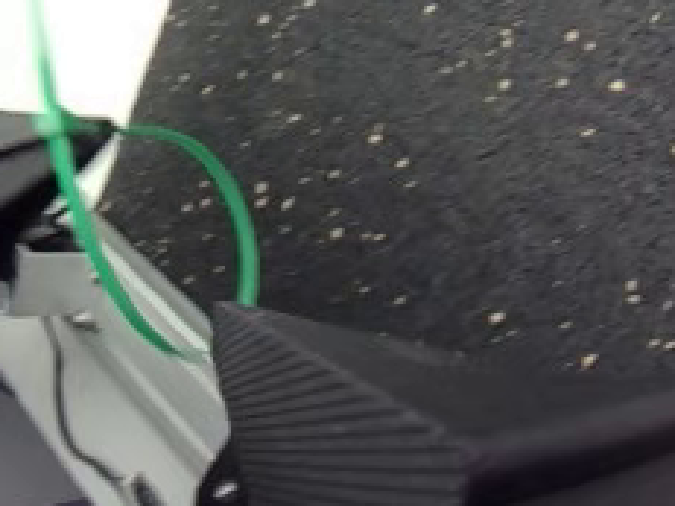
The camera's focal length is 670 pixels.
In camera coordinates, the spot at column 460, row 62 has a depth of 33.1 centimetres.
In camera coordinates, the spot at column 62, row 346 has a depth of 55.5 centimetres.
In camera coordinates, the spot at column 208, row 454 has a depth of 41.0 centimetres.
